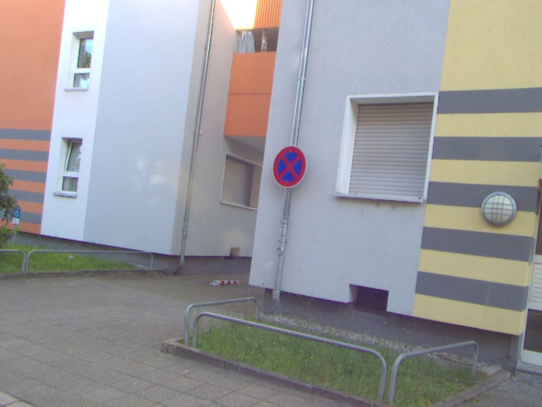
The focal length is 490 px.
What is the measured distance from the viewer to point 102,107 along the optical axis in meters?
13.4

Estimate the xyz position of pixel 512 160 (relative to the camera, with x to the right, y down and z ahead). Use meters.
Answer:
(2.85, -0.49, 5.74)

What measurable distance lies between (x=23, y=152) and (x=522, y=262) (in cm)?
1368

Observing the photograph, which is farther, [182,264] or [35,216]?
[35,216]

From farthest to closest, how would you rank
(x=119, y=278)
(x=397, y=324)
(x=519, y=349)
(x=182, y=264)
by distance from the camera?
(x=182, y=264), (x=119, y=278), (x=397, y=324), (x=519, y=349)

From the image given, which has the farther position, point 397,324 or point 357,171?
point 357,171

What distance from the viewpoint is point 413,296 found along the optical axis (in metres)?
6.18

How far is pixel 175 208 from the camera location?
1200cm

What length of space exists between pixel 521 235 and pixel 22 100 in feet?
46.0

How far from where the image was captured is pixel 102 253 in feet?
43.1

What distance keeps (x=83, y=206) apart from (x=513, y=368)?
442 inches

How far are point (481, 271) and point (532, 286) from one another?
2.31 feet

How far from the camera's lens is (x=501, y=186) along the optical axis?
5.77 meters

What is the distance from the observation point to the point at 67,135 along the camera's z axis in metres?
13.9

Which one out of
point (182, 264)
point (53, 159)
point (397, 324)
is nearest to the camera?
point (397, 324)

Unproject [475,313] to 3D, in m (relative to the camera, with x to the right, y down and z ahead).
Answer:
(2.47, 1.27, 5.76)

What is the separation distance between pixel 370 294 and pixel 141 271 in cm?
643

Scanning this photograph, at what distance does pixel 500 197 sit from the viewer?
5730mm

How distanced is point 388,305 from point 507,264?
169 centimetres

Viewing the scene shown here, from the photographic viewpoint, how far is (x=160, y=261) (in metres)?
12.3

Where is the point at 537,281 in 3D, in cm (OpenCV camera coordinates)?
(326, 92, 584)

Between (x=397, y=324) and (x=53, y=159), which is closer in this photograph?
(x=397, y=324)

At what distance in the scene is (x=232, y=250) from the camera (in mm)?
14861
